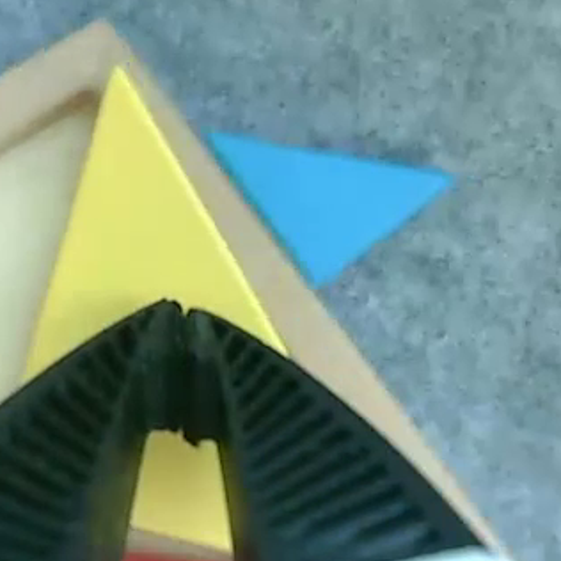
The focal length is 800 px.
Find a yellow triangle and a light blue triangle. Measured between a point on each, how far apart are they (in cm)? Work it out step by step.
Yellow triangle: at (141, 242), depth: about 12.0 cm
Light blue triangle: at (327, 203), depth: about 13.6 cm
Gap across the image: about 3.0 cm
Depth gap = 13.6 - 12.0 = 1.6 cm
Total distance = sqrt(gap across the image^2 + depth gap^2) = sqrt(3.0^2 + 1.6^2) = 3.4 cm
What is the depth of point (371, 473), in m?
0.09
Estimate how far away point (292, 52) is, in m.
0.15
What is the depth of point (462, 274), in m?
0.14
